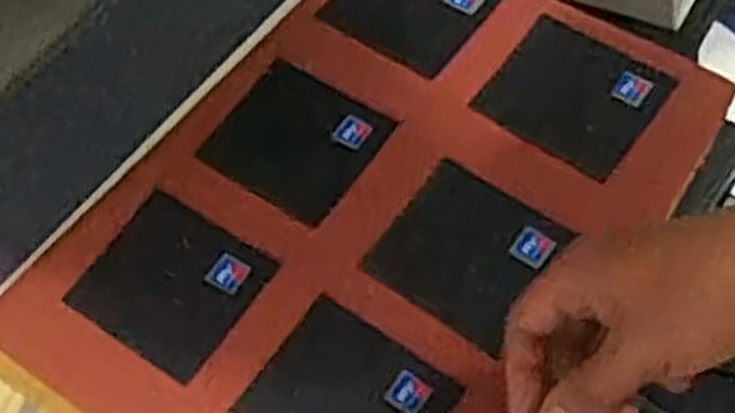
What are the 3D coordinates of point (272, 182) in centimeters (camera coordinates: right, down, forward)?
(-5.9, -1.5, 60.8)

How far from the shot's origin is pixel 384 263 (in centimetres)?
56.7

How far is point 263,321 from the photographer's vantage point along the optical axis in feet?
1.845

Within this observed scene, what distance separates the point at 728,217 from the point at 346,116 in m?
0.277

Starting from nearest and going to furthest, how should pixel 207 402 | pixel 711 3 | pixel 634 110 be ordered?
pixel 207 402
pixel 634 110
pixel 711 3

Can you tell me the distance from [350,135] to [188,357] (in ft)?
0.554

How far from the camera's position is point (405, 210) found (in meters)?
0.580

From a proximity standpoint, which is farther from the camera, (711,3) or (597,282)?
(711,3)

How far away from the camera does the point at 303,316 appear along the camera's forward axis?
1.843 ft

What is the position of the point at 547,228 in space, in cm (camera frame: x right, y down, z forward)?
(10.5, 1.3, 57.0)

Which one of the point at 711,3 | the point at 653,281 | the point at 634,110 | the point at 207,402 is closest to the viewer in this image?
the point at 653,281

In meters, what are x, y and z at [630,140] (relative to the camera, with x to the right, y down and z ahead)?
(0.160, -0.040, 0.594)

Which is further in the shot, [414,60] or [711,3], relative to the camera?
[711,3]

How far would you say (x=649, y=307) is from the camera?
398mm

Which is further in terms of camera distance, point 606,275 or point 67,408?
point 67,408

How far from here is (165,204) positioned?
602 millimetres

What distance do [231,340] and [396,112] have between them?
175mm

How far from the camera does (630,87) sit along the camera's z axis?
0.605 meters

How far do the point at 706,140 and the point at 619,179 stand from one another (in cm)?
5.9

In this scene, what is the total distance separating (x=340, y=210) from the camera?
591 mm

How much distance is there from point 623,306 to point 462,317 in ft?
0.510

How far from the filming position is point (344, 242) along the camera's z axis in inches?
22.68

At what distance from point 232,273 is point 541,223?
18.4 cm
